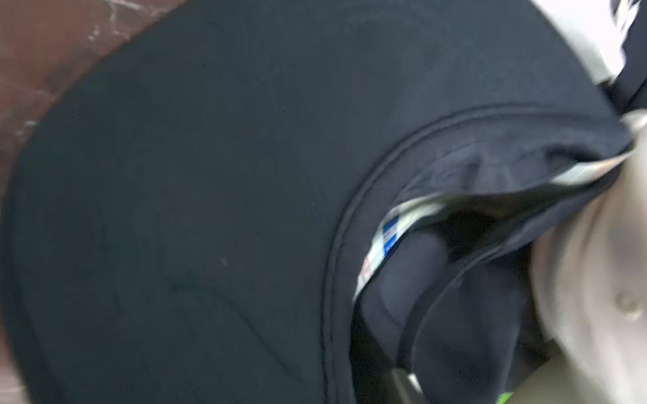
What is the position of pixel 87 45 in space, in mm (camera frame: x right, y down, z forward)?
(-63, -39, 89)

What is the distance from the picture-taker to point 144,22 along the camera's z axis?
0.10m

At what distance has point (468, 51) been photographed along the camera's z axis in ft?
0.39

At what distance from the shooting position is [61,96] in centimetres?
8.8

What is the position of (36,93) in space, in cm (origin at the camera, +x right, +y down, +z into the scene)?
(-7.4, -2.6, 8.5)

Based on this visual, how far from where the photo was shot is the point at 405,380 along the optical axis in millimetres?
91

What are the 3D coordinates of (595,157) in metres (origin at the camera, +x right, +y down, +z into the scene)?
(0.099, -0.016, 0.136)

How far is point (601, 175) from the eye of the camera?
0.471ft

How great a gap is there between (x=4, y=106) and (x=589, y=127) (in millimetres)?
180

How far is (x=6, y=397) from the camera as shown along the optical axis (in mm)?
97

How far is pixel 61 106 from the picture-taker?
0.09 m

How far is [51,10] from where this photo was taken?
83 millimetres

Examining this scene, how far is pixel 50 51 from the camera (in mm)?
84
